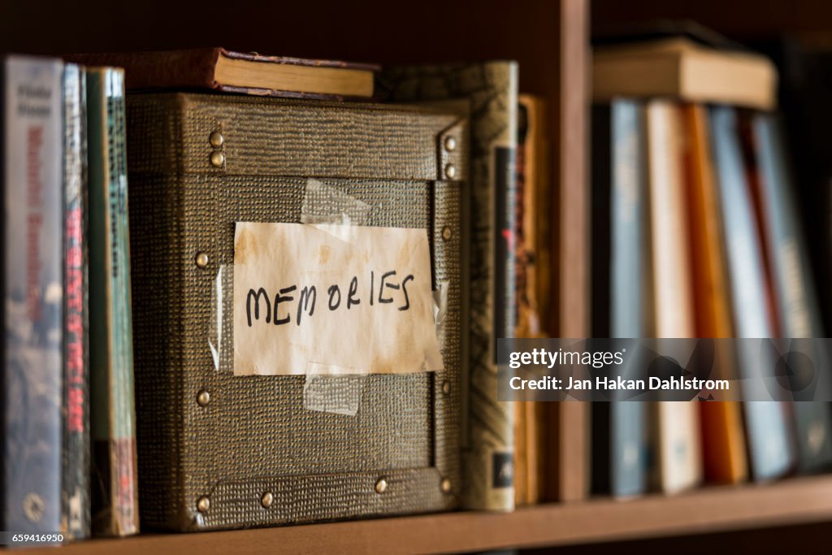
required jaw opening for the stained paper (centimetres):
8.1
object width the woven fabric box (centimetres):
12.9
estimated 3D distance, the blue book spine at x=629, y=286 to the blurred book at x=530, y=288 (centimetres):
6.4
farther target (the woven fabric box, the blurred book at x=530, y=288):
blurred book
the orange book spine at x=709, y=298 actual length (centimetres):
18.6
